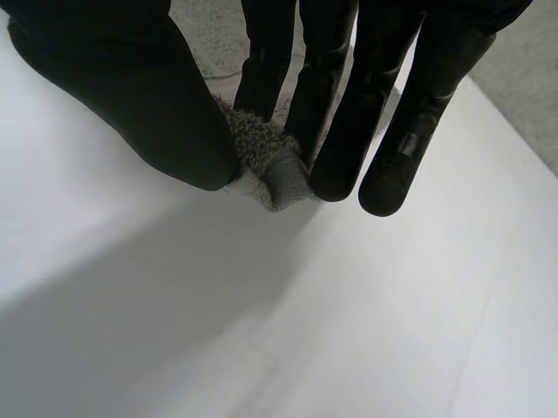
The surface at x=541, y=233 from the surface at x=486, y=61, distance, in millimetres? 325 millimetres
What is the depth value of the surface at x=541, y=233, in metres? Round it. I'd estimate 0.48 metres.
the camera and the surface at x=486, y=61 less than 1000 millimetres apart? Yes.
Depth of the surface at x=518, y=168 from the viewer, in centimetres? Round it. Maybe 56 centimetres.
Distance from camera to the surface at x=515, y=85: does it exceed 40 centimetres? Yes.
